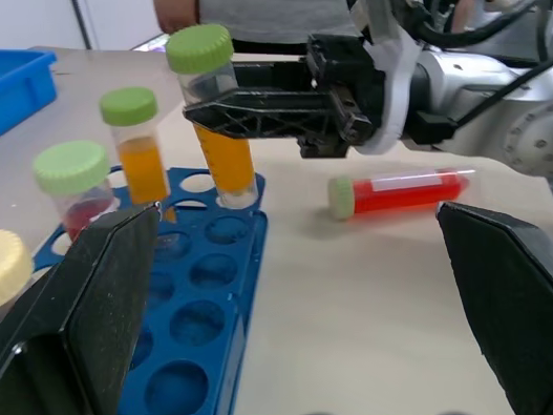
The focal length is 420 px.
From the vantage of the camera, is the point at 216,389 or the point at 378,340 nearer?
the point at 216,389

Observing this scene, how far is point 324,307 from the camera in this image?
0.264 m

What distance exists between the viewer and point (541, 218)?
1.054 ft

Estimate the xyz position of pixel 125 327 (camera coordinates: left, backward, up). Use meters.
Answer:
(0.029, -0.078, -0.023)

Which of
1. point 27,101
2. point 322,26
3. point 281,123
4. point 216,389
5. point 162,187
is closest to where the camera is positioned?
point 216,389

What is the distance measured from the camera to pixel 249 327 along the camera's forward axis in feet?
0.843

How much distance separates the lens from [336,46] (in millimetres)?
231

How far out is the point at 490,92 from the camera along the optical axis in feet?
0.756

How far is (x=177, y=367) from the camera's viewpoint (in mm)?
194

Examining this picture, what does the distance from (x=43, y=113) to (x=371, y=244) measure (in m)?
0.458

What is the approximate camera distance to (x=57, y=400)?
0.203 ft

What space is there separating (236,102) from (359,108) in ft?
0.209

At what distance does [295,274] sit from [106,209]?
5.33 inches

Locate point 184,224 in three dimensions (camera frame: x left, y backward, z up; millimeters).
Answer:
(61, -270, -11)

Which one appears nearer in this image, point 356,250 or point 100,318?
point 100,318

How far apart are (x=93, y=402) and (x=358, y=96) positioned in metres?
0.193

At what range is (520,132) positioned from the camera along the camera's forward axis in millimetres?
242
